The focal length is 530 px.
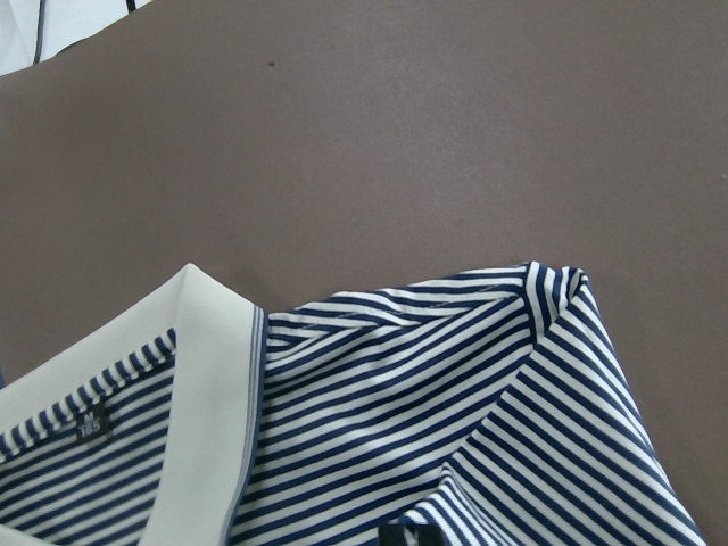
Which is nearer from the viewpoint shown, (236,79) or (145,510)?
(145,510)

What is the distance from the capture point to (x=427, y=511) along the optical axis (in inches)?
7.50

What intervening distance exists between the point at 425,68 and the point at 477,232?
3.42 inches

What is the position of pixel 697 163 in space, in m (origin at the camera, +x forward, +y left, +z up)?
(0.218, -0.138, 0.045)

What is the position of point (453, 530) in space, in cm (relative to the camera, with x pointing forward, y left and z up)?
(18.6, -3.1, -9.2)

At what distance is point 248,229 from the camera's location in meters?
0.248

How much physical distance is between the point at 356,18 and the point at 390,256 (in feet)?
0.422

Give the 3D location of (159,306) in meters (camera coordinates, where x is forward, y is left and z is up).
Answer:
(0.234, 0.091, -0.016)

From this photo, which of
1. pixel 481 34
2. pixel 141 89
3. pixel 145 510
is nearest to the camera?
pixel 145 510

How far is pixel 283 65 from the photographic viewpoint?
268mm

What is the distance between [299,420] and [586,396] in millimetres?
110

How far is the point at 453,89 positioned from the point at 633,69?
7.9 cm

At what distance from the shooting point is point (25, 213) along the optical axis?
27.2cm

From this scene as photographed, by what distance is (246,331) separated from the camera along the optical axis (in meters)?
0.217

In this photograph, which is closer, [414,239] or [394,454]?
[394,454]

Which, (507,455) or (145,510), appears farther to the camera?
(145,510)

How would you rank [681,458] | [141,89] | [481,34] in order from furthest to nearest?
1. [141,89]
2. [481,34]
3. [681,458]

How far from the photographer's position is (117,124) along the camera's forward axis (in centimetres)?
27.7

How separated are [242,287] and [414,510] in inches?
4.69

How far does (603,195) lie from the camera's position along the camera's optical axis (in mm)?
222

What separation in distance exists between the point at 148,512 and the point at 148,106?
19.7 centimetres

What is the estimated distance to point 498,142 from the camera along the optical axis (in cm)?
23.7

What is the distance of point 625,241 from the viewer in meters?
0.216
